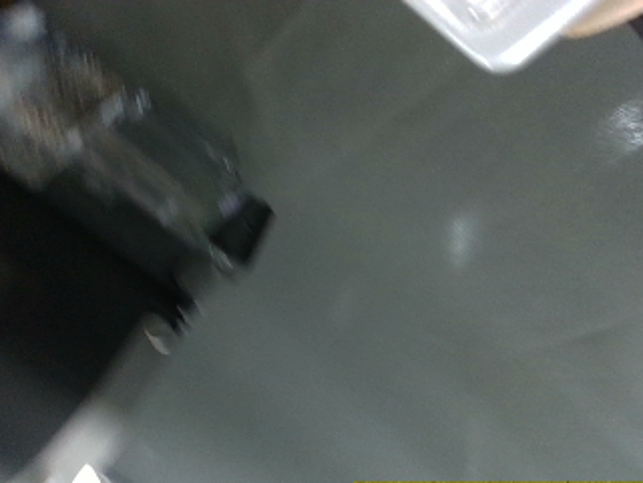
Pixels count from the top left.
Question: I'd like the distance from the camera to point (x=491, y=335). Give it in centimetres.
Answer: 67.2

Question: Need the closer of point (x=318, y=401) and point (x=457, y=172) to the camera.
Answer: point (x=457, y=172)

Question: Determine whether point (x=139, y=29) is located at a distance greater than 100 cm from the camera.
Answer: No

